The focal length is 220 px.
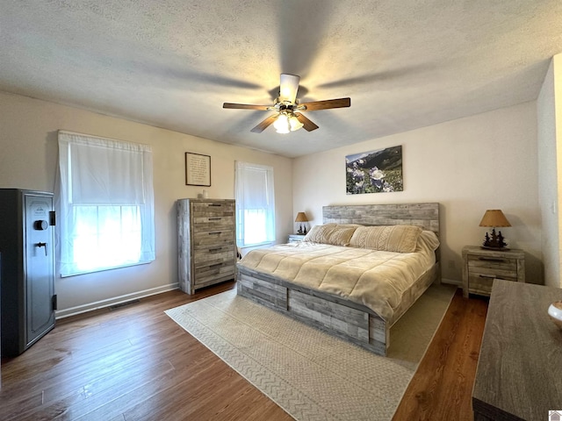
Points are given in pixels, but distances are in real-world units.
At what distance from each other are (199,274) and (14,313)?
182 centimetres

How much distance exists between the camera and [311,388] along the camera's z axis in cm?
152

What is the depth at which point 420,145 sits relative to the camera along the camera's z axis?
11.8 feet

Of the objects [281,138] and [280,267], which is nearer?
[280,267]

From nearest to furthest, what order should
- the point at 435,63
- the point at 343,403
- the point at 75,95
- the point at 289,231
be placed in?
the point at 343,403
the point at 435,63
the point at 75,95
the point at 289,231

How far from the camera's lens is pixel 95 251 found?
2834 millimetres

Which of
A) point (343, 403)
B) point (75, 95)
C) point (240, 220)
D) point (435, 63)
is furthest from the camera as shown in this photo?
point (240, 220)

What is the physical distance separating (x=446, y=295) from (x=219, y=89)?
384cm

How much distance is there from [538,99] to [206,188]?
4668 mm

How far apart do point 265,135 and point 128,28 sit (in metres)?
2.37

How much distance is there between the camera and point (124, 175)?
122 inches

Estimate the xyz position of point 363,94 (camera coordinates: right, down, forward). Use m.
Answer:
(0.93, -1.31, 2.50)

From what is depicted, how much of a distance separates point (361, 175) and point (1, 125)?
4.88 meters

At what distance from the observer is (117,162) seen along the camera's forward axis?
302 centimetres

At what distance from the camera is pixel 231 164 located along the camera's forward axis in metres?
4.31

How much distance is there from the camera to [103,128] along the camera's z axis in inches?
116

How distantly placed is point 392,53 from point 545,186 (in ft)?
7.41

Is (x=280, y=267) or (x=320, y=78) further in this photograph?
(x=280, y=267)

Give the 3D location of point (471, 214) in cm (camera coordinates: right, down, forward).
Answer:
(275, 6, 320)

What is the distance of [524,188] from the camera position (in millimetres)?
2834

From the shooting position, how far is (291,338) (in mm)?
2096

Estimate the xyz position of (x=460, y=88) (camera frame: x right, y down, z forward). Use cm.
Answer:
(195, -133, 241)

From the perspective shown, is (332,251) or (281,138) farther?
(281,138)
